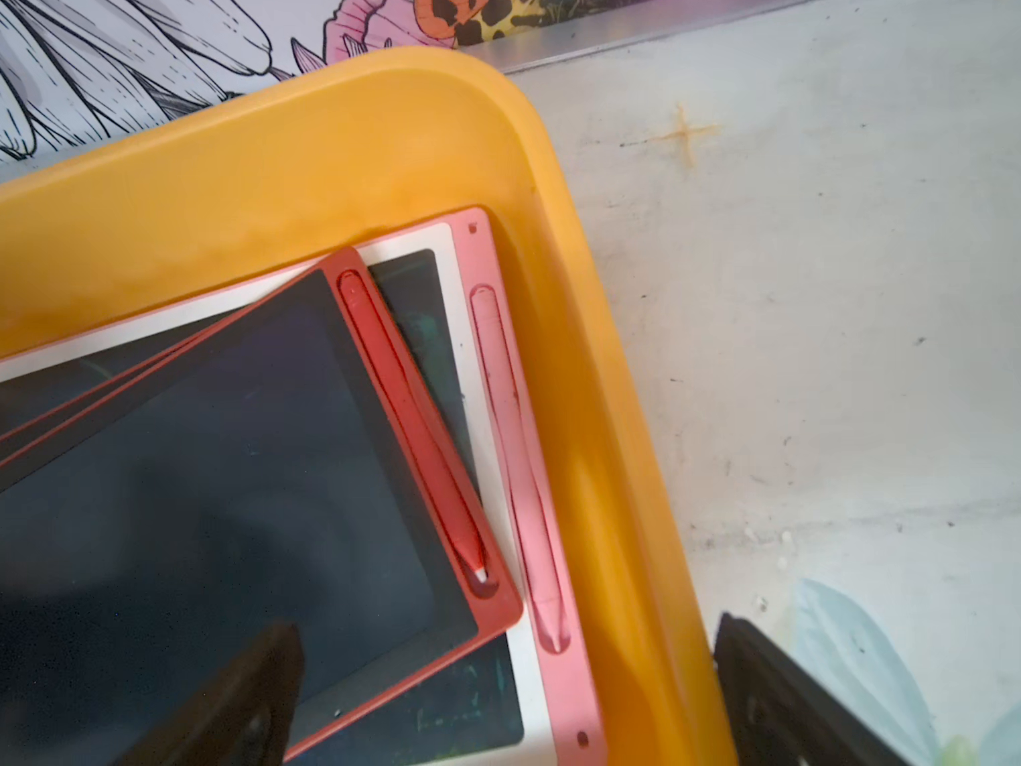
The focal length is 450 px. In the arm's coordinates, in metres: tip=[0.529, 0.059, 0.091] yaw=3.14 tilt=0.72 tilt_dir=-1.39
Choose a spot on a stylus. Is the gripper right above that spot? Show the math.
Stylus: pixel (486, 315)
Spot straight below the gripper: (539, 587)
Offset right in the picture ≈ -0.020 m
Offset up in the picture ≈ 0.093 m
Picture right, in the arm's axes = (cos(yaw), sin(yaw)) = (cos(3.14), sin(3.14)) = (-1.000, 0.002)
Picture up, in the arm's axes = (-sin(yaw), cos(yaw)) = (-0.002, -1.000)
Move = offset right × picture right + offset up × picture up = -0.020 × (-1.000, 0.002) + 0.093 × (-0.002, -1.000) = (0.020, -0.093) m
Target = tip + move = (0.529, 0.059) + (0.020, -0.093) = (0.549, -0.034) m
Length of the move = √(0.020² + (-0.093)²) = 0.095 m
Lined up (within 0.02 m)? 0.095 ≥ 0.02, so no
